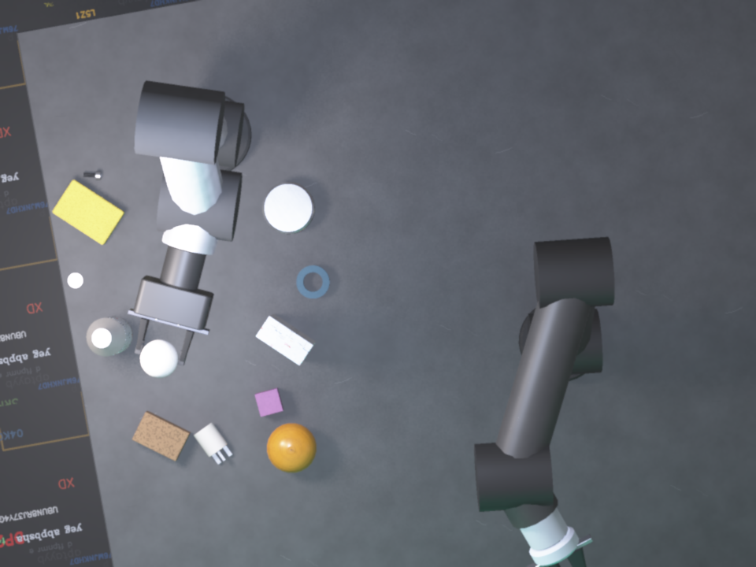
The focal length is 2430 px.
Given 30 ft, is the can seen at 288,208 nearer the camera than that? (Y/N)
Y
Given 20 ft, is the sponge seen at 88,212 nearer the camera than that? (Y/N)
Y
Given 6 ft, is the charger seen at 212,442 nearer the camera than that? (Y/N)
N
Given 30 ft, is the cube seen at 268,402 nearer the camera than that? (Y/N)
Y
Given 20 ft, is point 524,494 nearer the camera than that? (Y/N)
Y
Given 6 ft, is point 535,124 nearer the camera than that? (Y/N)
N
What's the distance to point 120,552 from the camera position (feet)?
Depth: 13.1 ft.
